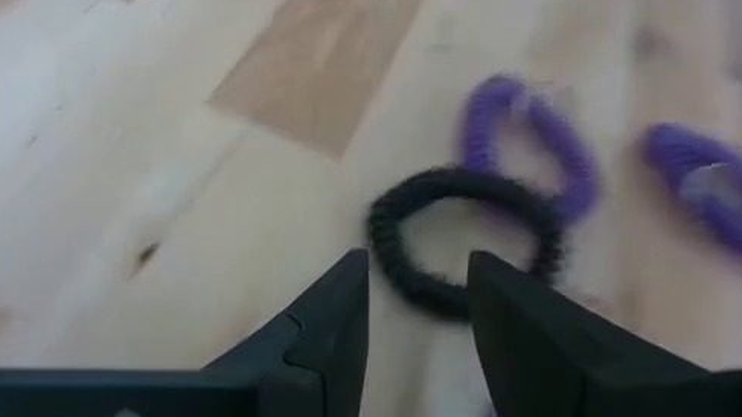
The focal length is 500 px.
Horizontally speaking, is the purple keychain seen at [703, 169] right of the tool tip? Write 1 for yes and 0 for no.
1

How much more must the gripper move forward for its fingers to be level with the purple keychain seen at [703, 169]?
3 in

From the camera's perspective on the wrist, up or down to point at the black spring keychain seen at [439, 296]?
down

